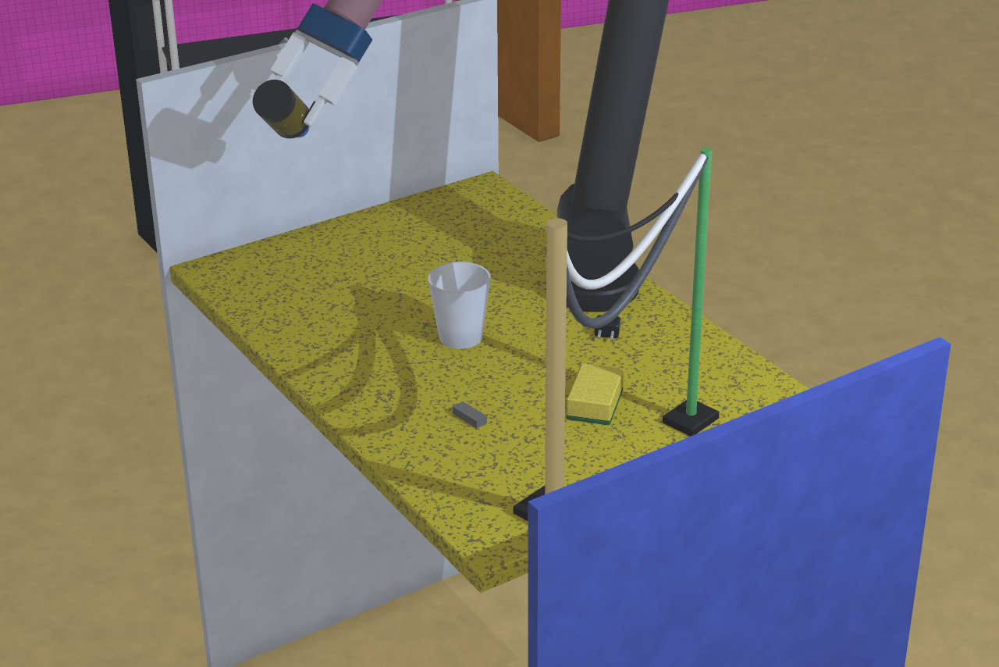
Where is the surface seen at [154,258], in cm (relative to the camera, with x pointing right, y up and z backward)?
(-88.4, 19.1, -466.6)

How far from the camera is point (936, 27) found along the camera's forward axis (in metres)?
5.943

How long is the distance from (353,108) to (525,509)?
0.907 meters

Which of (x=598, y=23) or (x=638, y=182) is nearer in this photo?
(x=638, y=182)

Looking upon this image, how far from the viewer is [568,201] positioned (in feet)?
9.041

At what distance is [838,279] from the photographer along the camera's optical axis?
455.0cm

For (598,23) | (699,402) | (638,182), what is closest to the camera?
(699,402)

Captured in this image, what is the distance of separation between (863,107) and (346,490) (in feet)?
8.810

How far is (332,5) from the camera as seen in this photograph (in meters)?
2.642

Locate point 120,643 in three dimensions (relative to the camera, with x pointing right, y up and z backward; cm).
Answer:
(-71.0, -58.0, -341.0)

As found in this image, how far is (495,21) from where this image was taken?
9.946 feet

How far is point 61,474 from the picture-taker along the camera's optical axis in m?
3.869

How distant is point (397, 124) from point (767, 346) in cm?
154.6

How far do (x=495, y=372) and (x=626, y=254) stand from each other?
281mm

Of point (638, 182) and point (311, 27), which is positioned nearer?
point (311, 27)

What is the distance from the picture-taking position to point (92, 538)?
3.680 meters

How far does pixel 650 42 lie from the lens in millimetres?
2568
